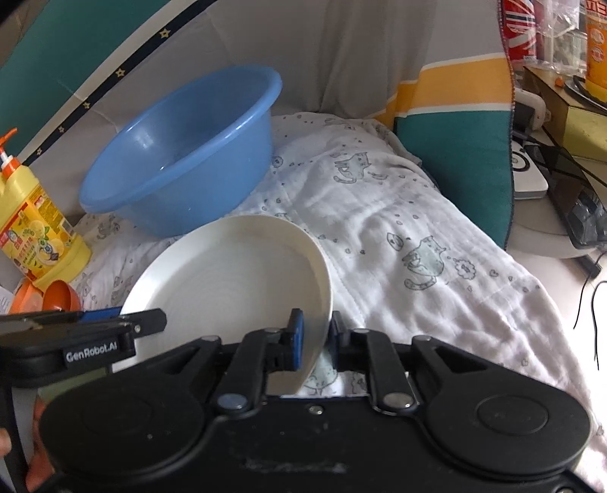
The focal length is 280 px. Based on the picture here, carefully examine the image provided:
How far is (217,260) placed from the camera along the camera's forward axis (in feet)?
0.69

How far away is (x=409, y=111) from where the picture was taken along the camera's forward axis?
0.33 meters

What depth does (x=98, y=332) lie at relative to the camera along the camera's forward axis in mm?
112

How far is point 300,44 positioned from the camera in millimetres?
326

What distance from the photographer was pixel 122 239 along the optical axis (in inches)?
12.76

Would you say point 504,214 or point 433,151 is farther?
point 433,151

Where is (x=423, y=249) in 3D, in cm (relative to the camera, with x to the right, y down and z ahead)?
(7.6, -0.1, 18.7)

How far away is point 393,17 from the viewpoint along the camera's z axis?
0.28m

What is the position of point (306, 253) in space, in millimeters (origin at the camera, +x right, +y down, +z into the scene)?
(-5, 2, 181)

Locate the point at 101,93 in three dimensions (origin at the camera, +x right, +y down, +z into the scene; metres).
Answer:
(-0.343, -0.253, 0.303)

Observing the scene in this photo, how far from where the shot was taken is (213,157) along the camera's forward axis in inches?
8.49

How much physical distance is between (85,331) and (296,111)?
0.42 meters

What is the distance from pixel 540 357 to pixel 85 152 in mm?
635

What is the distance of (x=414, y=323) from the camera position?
15.5 centimetres

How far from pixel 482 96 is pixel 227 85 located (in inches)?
12.71

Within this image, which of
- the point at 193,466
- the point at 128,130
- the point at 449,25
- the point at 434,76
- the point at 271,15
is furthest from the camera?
the point at 128,130

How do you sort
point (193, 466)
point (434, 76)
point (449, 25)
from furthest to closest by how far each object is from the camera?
point (434, 76) → point (449, 25) → point (193, 466)

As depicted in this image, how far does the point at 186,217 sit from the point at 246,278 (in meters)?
0.11

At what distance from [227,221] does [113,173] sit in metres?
0.24

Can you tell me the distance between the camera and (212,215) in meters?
0.27

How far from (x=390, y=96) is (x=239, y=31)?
241 millimetres

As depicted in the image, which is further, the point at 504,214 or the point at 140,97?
the point at 140,97

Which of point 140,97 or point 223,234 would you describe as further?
point 140,97
